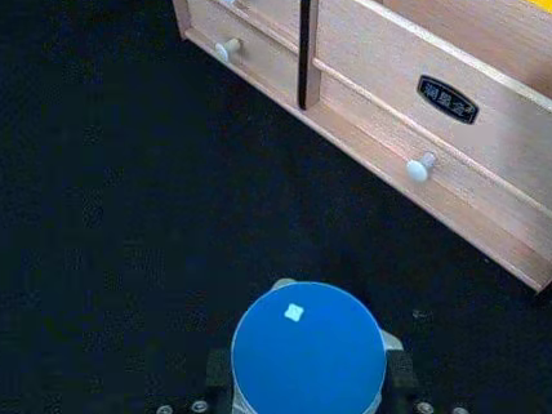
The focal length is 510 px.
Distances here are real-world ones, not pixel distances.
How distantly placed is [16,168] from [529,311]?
282 mm

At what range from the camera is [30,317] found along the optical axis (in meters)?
0.24

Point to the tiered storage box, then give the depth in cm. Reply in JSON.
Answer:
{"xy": [495, 156], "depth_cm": 22.0}

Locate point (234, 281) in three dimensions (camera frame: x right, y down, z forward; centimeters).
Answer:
(-2.0, 3.7, 25.0)

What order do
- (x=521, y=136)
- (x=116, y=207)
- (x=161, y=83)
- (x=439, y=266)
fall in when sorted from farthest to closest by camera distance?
(x=161, y=83) > (x=116, y=207) > (x=439, y=266) > (x=521, y=136)

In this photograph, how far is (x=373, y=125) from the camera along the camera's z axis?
0.912 feet

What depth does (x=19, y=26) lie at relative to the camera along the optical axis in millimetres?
357

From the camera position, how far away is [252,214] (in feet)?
0.89

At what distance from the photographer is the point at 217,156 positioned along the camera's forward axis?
29.2 cm

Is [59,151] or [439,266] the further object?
[59,151]

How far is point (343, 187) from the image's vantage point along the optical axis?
0.912 ft

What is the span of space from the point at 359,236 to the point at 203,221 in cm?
8.2

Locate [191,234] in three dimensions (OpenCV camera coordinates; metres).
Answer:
(-0.044, 0.014, 0.265)

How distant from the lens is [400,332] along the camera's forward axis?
234 mm

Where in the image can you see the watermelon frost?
(305, 355)

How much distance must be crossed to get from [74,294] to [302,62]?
0.17m

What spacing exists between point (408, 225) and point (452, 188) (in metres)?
0.03

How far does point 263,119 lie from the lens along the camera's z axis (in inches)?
12.07

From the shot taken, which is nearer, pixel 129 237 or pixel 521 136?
pixel 521 136
